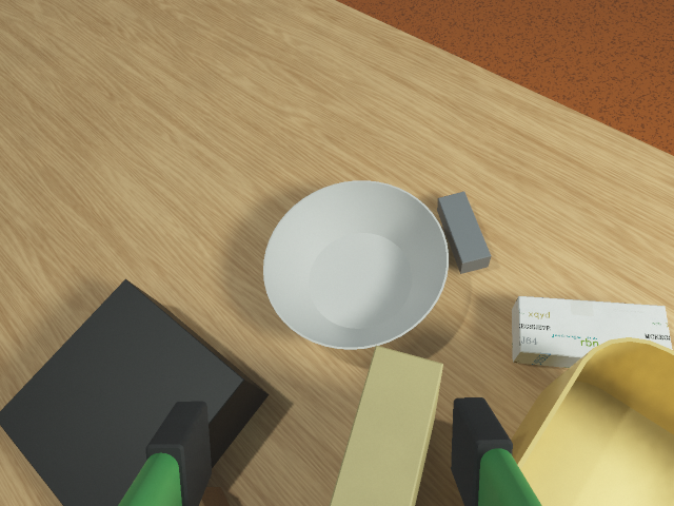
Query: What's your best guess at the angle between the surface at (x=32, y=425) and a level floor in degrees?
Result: 0
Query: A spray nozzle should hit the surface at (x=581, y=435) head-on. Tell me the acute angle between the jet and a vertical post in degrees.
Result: 0
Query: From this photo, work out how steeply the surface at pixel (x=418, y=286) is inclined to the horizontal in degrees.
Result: 54
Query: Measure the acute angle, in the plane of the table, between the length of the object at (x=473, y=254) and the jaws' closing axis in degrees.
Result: 79
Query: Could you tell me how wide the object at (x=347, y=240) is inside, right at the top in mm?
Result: 176
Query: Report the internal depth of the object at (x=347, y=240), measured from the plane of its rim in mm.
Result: 51
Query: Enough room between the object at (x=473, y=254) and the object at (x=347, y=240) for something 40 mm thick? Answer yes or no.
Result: no
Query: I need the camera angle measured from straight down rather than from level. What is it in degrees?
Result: 28
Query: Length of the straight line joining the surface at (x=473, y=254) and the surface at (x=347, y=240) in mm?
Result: 136
